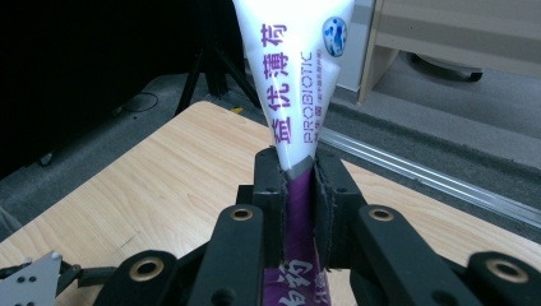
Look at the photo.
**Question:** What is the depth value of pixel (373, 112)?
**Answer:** 137.9 centimetres

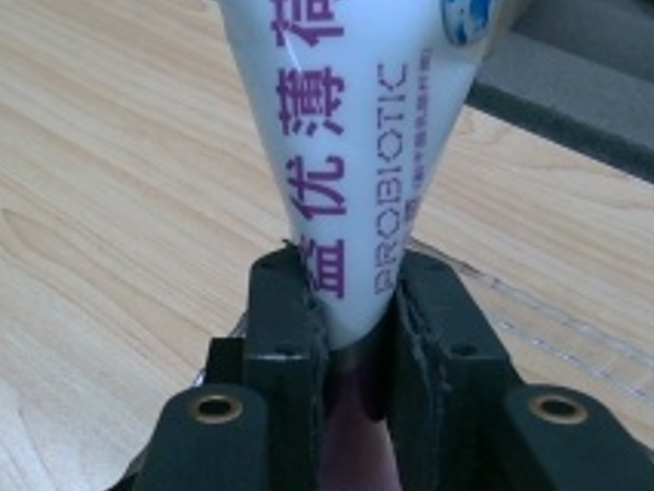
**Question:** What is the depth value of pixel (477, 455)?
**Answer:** 7.8 centimetres

